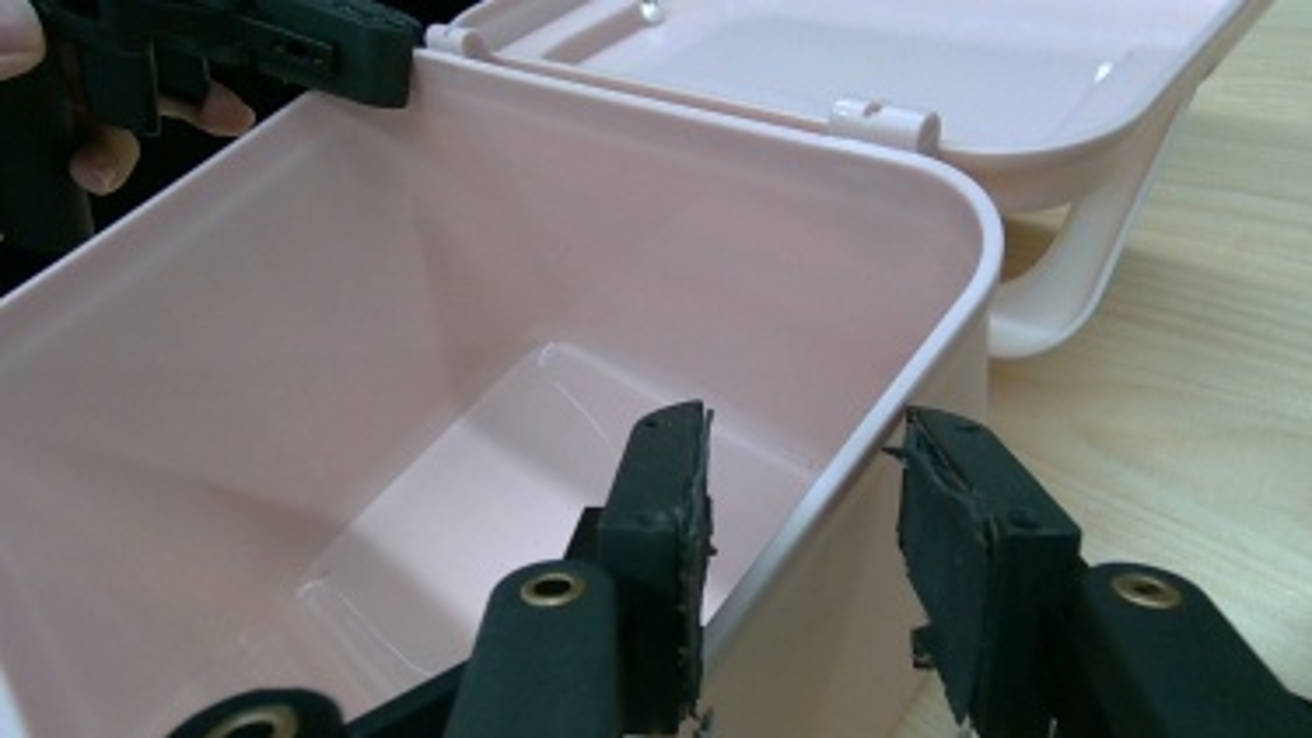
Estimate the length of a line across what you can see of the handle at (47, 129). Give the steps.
Physical size: about 5.6 cm
Edges: (47, 61), (47, 250)
Apparent size = 250 - 61 = 189 px
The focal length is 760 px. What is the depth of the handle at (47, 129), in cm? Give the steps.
Distance from the camera = focal length * physical size / apparent size = 760 * 5.6 / 189 = 22.5 cm
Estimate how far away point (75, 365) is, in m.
0.202
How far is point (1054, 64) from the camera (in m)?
0.216
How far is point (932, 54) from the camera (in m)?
0.233
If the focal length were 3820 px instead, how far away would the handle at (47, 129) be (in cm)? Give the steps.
Distance from the camera = focal length * physical size / apparent size = 3820 * 5.6 / 189 = 113.2 cm
